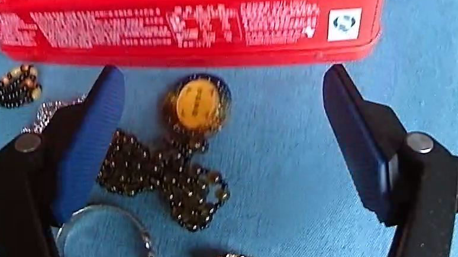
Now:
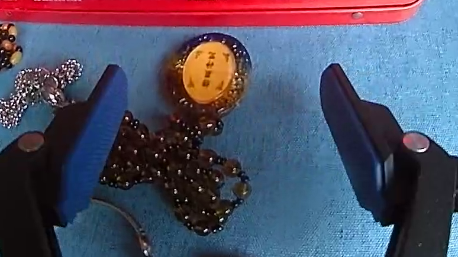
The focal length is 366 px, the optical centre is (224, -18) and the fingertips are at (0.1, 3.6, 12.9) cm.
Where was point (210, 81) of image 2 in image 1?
[198, 111]
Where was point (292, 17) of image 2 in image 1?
[264, 59]
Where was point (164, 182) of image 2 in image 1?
[162, 190]
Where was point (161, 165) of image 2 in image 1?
[159, 176]
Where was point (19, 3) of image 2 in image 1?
[38, 48]
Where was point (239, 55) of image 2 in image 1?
[221, 90]
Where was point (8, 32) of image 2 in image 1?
[29, 72]
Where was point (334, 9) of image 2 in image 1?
[298, 51]
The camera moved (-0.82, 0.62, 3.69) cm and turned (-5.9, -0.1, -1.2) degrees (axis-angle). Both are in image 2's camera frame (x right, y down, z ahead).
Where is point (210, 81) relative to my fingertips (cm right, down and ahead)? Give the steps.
Same point in image 1: (198, 111)
Lens distortion: too large to triangulate
Estimated depth ~ 13.8 cm
Right of the camera = (x - centre x) * depth / focal length = (210 - 224) * 13.8 / 366 = -0.5 cm
Down from the camera = (y - centre y) * depth / focal length = (81 - (-18)) * 13.8 / 366 = 3.7 cm
Offset = (right, down, depth) - fingertips = (-0.5, 3.7, 13.8) - (0.1, 3.6, 12.9) = (-0.6, 0.1, 0.9) cm
Between the fingers? maybe
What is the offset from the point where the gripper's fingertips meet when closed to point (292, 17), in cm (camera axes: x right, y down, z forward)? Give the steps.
Same point in image 1: (264, 59)
Lens distortion: small
Corrected for the turn = (264, 59) rotated by (5.9, 0.1, 1.2) degrees = (263, 21)
Shift in x = 263 - 292 = -29 px
Pixels from centre = 263 - 224 = 39 px
Depth = (focal length * move right - pixels from centre * move ahead) / shift = (366 * (-0.82) - 39 * 3.69) / (-29) = (-300.12 - 143.91) / (-29) = -444.03 / (-29) = 15.3 cm
Right of the camera = (x - centre x) * depth / focal length = (292 - 224) * 15.3 / 366 = 2.8 cm
Down from the camera = (y - centre y) * depth / focal length = (17 - (-18)) * 15.3 / 366 = 1.5 cm
Offset = (right, down, depth) - fingertips = (2.8, 1.5, 15.3) - (0.1, 3.6, 12.9) = (2.7, -2.1, 2.4) cm
Between the fingers? no
